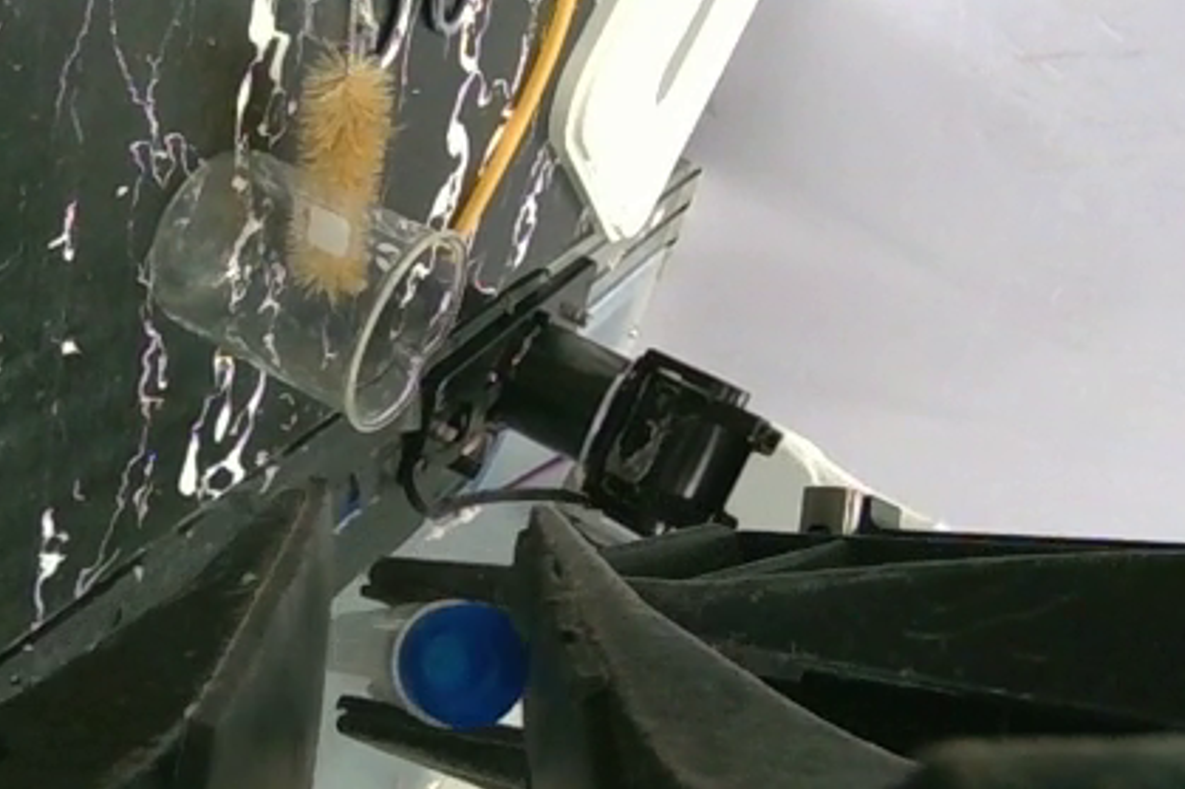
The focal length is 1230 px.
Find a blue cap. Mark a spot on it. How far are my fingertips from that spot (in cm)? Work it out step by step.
Where the fingertips would meet: pixel (411, 483), depth ≈ 14.9 cm
Blue cap: pixel (456, 651), depth ≈ 12.7 cm
Forward = object depth - fingertip depth = 12.7 - 14.9 = -2.2 cm
Right of the fingertips ≈ 0.5 cm
Down from the fingertips ≈ 1.5 cm
Straight-line distance = √(forward² + right² + down²) = √((-2.2)² + 0.5² + 1.5²) = 2.7 cm
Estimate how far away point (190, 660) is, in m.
0.085
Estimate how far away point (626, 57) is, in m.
0.589
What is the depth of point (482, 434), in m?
0.650
